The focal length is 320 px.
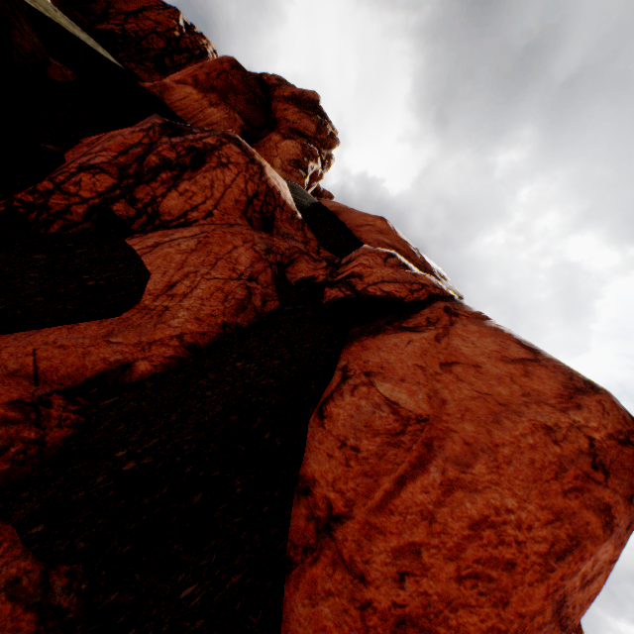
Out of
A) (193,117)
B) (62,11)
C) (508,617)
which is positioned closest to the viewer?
(508,617)

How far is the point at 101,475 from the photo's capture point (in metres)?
3.32

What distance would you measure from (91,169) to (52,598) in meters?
6.69

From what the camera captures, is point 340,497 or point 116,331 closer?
point 340,497

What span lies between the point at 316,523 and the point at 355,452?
0.84m

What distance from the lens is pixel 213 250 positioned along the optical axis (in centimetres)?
584

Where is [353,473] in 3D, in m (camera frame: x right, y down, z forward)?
(0.41, 1.75, 3.56)

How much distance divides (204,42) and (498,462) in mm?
47378

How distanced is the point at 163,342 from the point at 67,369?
1.09 metres

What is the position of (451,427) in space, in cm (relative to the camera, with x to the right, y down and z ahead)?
(152, 125, 358)

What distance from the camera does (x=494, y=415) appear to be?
3.65 m

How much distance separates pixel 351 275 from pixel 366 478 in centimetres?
361

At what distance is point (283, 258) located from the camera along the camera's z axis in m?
6.53

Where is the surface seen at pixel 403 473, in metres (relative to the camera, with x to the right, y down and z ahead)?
(0.93, 1.67, 3.39)

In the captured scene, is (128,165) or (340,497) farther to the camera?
(128,165)

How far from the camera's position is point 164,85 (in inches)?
753

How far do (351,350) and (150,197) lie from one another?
4977 millimetres

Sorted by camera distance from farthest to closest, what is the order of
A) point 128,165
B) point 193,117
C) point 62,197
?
point 193,117 > point 128,165 > point 62,197

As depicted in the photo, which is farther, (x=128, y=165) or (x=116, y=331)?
(x=128, y=165)

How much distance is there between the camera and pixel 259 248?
6.17 metres

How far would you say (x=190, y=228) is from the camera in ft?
20.3

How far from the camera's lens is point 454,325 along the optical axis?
5.07 metres

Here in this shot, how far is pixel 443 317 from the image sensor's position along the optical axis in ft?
17.4
